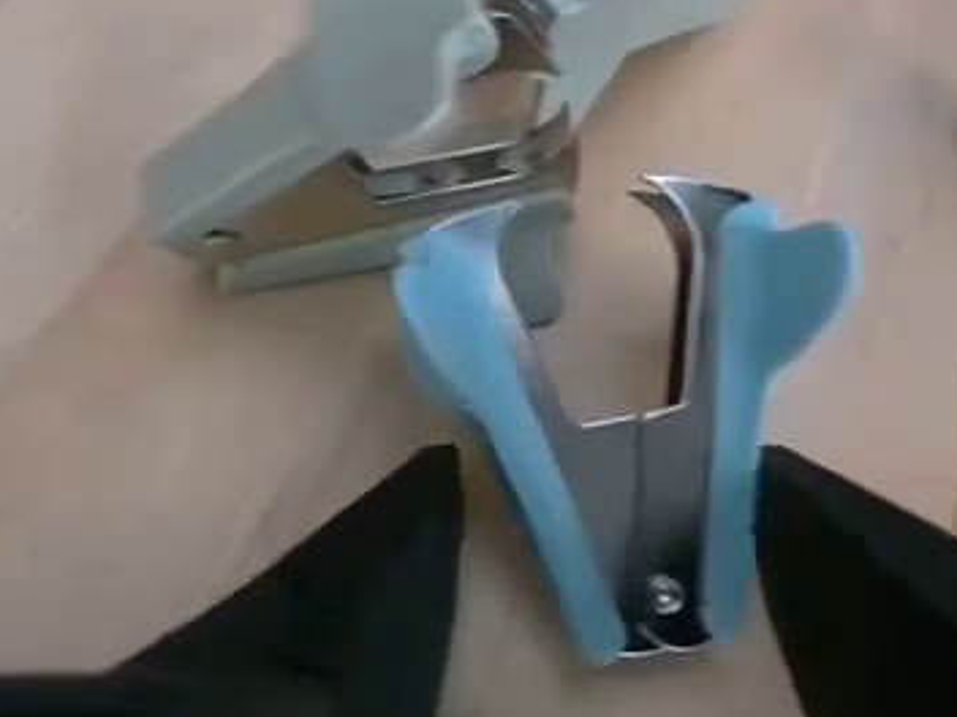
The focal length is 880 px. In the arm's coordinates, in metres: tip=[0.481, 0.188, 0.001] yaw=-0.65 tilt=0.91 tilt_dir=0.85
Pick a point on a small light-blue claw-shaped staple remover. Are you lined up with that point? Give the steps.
Small light-blue claw-shaped staple remover: at (632, 427)
Spot straight below the gripper: (618, 475)
Gap right in the image ≈ -0.001 m
Gap up in the image ≈ -0.001 m
Image right, in the arm's axes = (cos(yaw), sin(yaw)) = (cos(-0.65), sin(-0.65)) = (0.796, -0.605)
Image up, in the arm's axes = (-sin(yaw), cos(yaw)) = (0.605, 0.796)
Move = gap right × image right + gap up × image up = -0.001 × (0.796, -0.605) + (-0.001) × (0.605, 0.796) = (-0.001, 0.000) m
Goal = tip + move = (0.481, 0.188) + (-0.001, 0.000) = (0.480, 0.188) m
Length of the move = √((-0.001)² + 0.000²) = 0.001 m
Lined up (within 0.02 m)? 0.001 < 0.02, so yes
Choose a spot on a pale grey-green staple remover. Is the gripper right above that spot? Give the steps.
Pale grey-green staple remover: at (422, 99)
Spot straight below the gripper: (618, 475)
Gap right in the image ≈ -0.025 m
Gap up in the image ≈ 0.021 m
Image right, in the arm's axes = (cos(yaw), sin(yaw)) = (cos(-0.65), sin(-0.65)) = (0.796, -0.605)
Image up, in the arm's axes = (-sin(yaw), cos(yaw)) = (0.605, 0.796)
Move = gap right × image right + gap up × image up = -0.025 × (0.796, -0.605) + 0.021 × (0.605, 0.796) = (-0.007, 0.032) m
Goal = tip + move = (0.481, 0.188) + (-0.007, 0.032) = (0.474, 0.220) m
Length of the move = √((-0.007)² + 0.032²) = 0.033 m
Lined up (within 0.02 m)? 0.033 ≥ 0.02, so no
